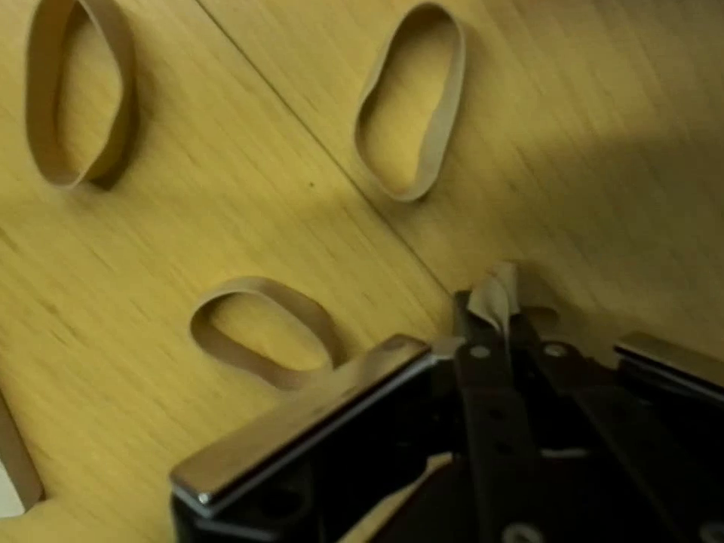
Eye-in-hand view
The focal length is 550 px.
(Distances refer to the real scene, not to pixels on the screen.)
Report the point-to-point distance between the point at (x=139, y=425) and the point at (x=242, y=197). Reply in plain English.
The Euclidean distance from the point at (x=139, y=425) to the point at (x=242, y=197) measures 9.9cm.

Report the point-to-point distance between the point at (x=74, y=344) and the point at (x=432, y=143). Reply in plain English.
The Euclidean distance from the point at (x=74, y=344) to the point at (x=432, y=143) measures 13.8cm.

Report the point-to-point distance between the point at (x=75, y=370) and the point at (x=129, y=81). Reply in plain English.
The Euclidean distance from the point at (x=75, y=370) to the point at (x=129, y=81) measures 10.3cm.

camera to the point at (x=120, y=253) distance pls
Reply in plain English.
Looking through the camera, the point at (x=120, y=253) is about 18.1cm away.

